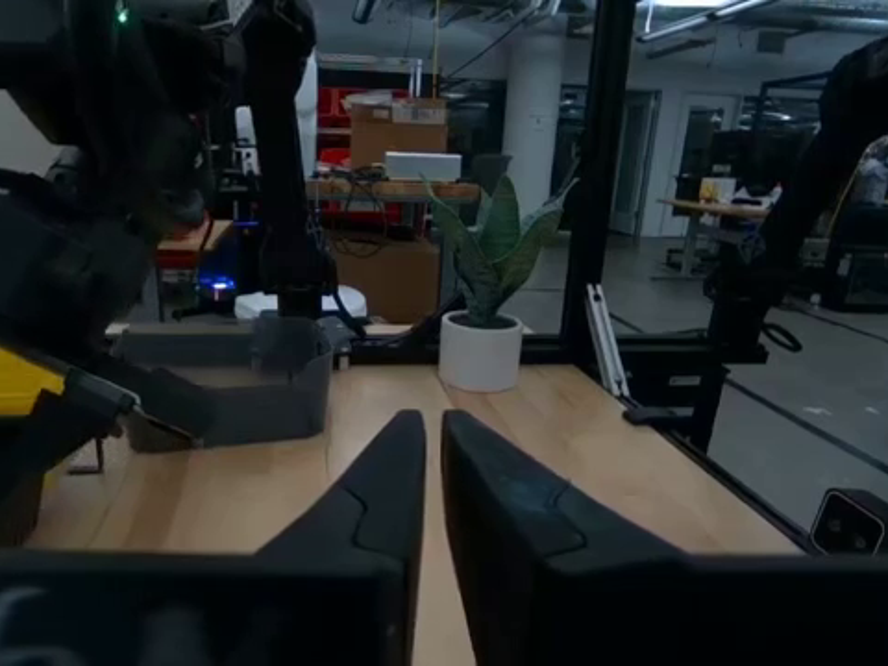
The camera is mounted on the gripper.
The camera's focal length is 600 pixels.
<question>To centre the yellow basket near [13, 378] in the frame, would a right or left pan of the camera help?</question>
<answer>left</answer>
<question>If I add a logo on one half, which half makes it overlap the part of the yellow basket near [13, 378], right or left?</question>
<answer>left</answer>
